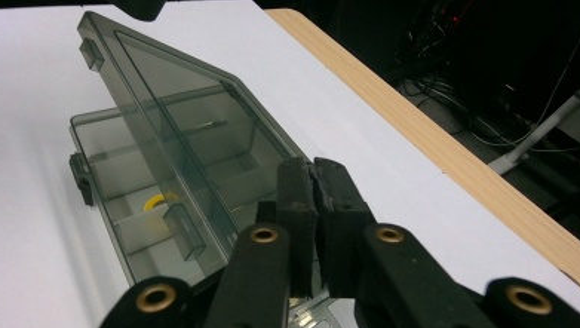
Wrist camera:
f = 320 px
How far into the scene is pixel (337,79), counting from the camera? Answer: Approximately 418 millimetres.
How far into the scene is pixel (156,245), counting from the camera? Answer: Approximately 219 millimetres.
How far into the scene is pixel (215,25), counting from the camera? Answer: Approximately 436 millimetres.
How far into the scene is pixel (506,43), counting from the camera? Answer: Approximately 1412 millimetres.
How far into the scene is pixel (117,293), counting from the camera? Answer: Approximately 194 millimetres.
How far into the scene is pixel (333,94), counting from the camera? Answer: Approximately 394 millimetres.
